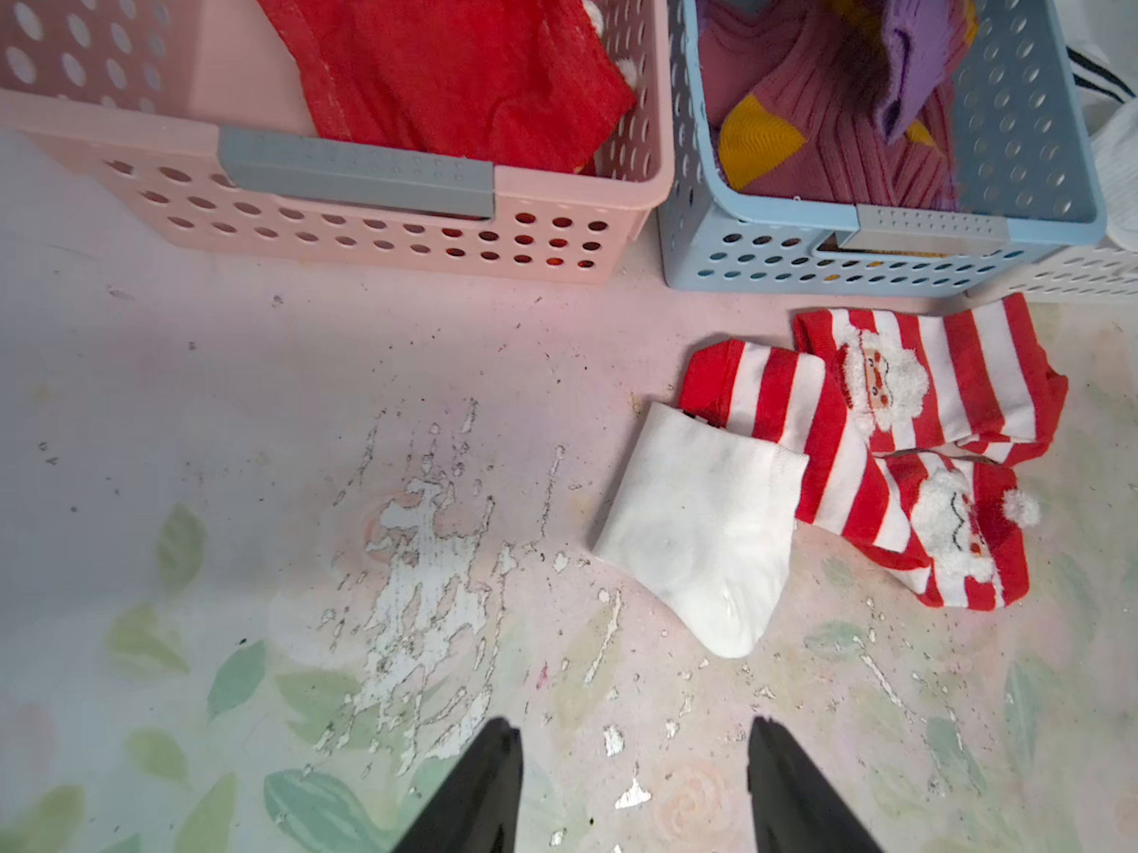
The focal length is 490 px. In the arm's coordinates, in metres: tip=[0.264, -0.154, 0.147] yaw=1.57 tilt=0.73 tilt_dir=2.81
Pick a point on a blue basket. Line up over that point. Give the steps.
Blue basket: at (786, 259)
Going straight down, the gripper lands at: (554, 627)
Gap right in the picture ≈ 0.104 m
Gap up in the picture ≈ 0.162 m
Picture right, in the arm's axes = (cos(yaw), sin(yaw)) = (cos(1.57), sin(1.57)) = (0.001, 1.000)
Picture up, in the arm's axes = (-sin(yaw), cos(yaw)) = (-1.000, 0.001)
Move = gap right · picture right + gap up · picture up = 0.104 · (0.001, 1.000) + 0.162 · (-1.000, 0.001) = (-0.162, 0.104) m
Target = tip + move = (0.264, -0.154) + (-0.162, 0.104) = (0.102, -0.050) m
Length of the move = √((-0.162)² + 0.104²) = 0.193 m
Already lined up (within 0.02 m)? 0.193 ≥ 0.02, so no
